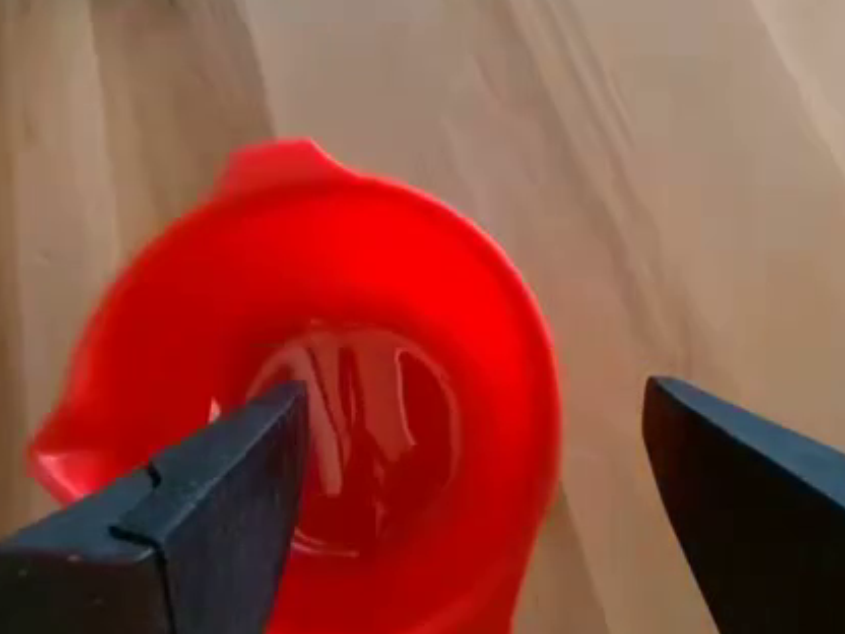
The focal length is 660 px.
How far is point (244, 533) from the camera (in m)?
0.077
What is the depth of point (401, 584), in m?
0.110
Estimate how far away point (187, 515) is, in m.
0.063
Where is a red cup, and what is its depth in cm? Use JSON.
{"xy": [323, 281], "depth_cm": 12.9}
